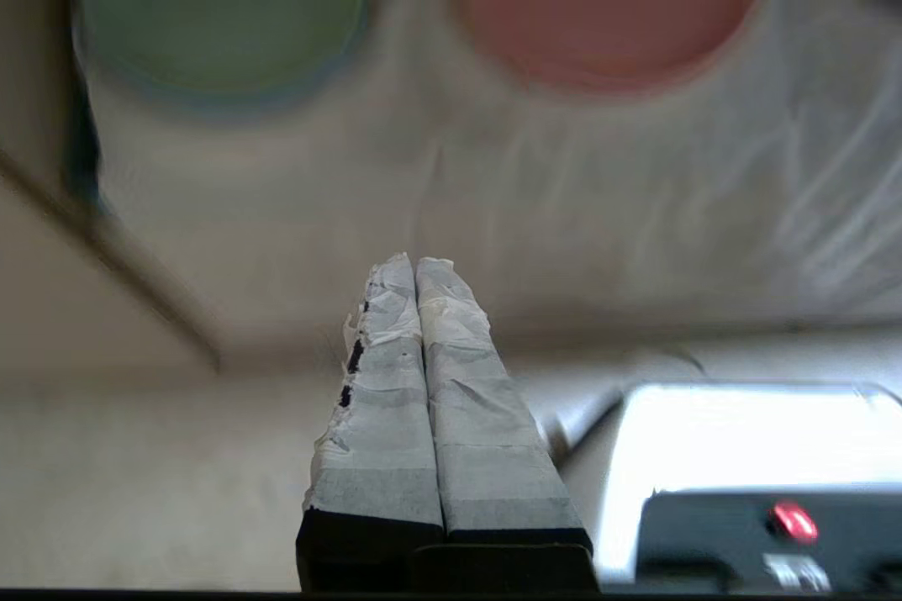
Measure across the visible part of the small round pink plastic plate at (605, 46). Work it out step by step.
Real size ≈ 16.4 cm
Endpoints: (478, 46), (721, 46)
Apparent size = 721 - 478 = 243 px
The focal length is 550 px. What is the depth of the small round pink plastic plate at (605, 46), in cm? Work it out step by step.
Depth = focal length * real size / apparent size = 550 * 16.4 / 243 = 37.1 cm
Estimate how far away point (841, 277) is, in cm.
50.4
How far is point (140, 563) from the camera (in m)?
0.719
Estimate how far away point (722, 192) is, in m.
0.406
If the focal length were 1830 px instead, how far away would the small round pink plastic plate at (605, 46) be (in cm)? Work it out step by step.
Depth = focal length * real size / apparent size = 1830 * 16.4 / 243 = 123.5 cm
